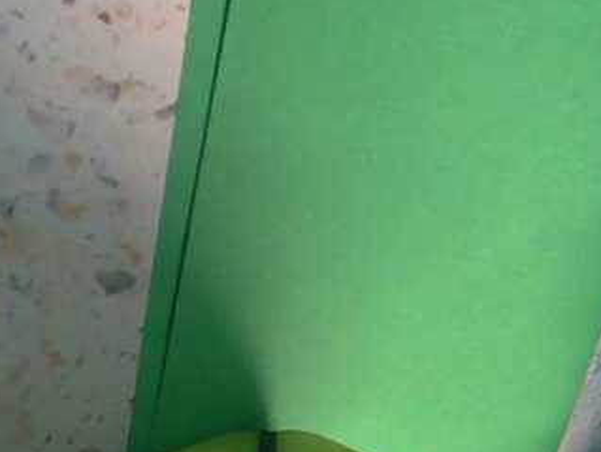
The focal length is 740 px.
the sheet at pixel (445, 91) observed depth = 9.4 centimetres
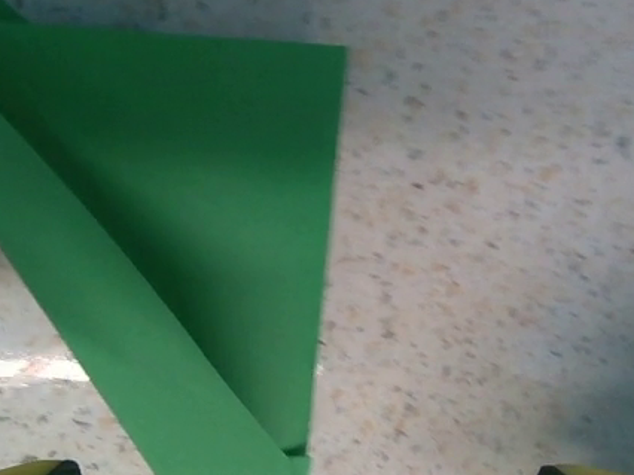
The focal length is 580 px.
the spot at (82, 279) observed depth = 12.3 centimetres
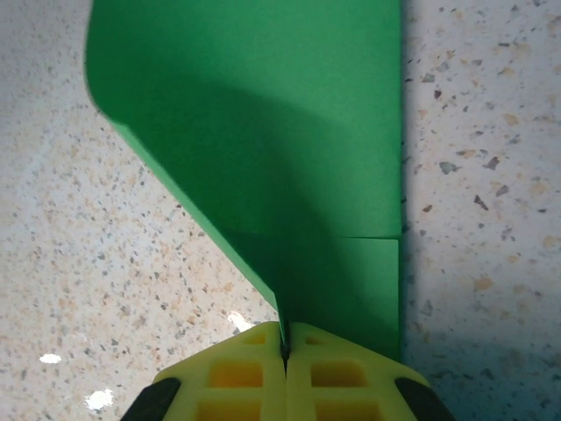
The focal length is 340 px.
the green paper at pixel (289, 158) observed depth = 10.5 centimetres
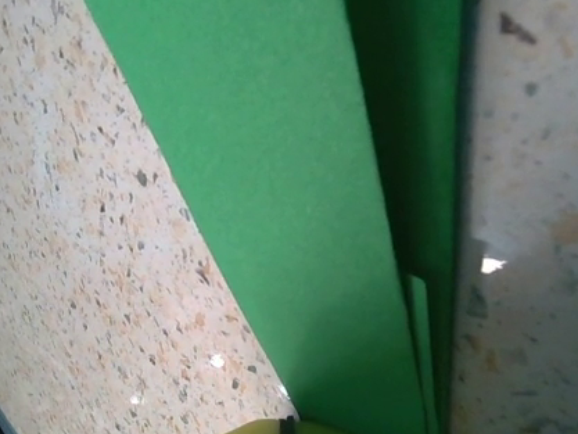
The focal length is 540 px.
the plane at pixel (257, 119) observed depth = 6.5 centimetres
